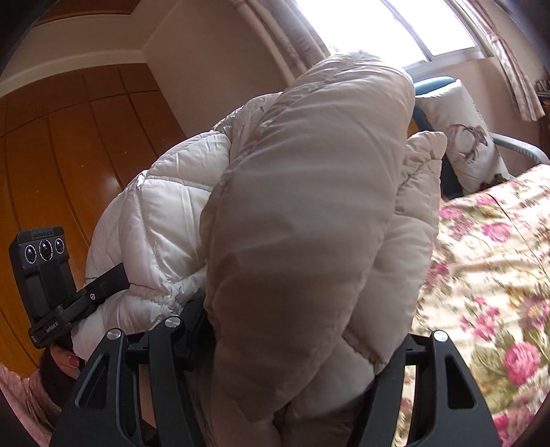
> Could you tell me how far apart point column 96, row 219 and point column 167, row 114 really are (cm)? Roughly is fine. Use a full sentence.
From point column 96, row 219 to point column 167, row 114 it is 120 cm.
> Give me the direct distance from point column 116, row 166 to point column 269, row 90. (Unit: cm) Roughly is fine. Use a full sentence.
Point column 116, row 166 and point column 269, row 90 are 120 cm apart.
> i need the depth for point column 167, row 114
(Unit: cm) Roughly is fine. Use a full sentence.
Point column 167, row 114 lies at roughly 162 cm from the camera.
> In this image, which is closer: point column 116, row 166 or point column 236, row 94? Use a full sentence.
Between point column 116, row 166 and point column 236, row 94, the lens is nearest to point column 116, row 166.
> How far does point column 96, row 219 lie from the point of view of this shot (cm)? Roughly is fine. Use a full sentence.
Seen from the camera, point column 96, row 219 lies at a depth of 97 cm.
